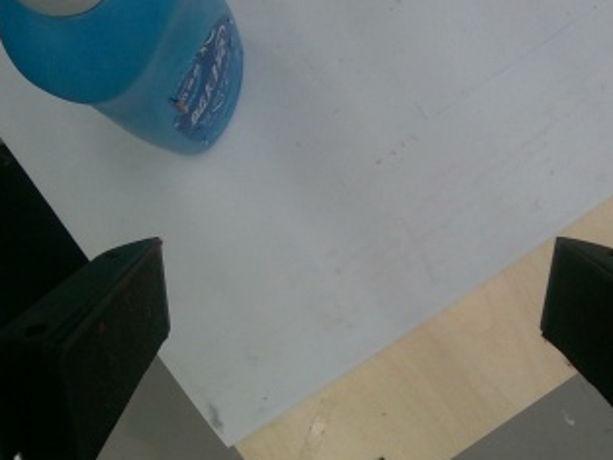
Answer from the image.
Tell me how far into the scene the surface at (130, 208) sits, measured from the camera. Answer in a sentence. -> The surface at (130, 208) lies at roughly 0.332 m from the camera.
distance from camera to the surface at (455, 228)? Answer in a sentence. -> The distance between the lens and the surface at (455, 228) is 0.322 m.
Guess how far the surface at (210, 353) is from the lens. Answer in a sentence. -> The surface at (210, 353) appears at a camera distance of 0.344 m.
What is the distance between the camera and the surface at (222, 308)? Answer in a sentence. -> From where the picture was taken, the surface at (222, 308) is about 0.339 m away.
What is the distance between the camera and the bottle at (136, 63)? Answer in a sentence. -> The camera is separated from the bottle at (136, 63) by 0.180 m.
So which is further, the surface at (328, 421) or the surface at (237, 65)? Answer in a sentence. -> When the surface at (328, 421) and the surface at (237, 65) are compared by camera distance, the farther is the surface at (328, 421).
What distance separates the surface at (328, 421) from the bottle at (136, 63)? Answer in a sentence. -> The Euclidean distance from the surface at (328, 421) to the bottle at (136, 63) measures 0.296 m.
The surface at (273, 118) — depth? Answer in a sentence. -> The image puts the surface at (273, 118) at a depth of 0.317 m.
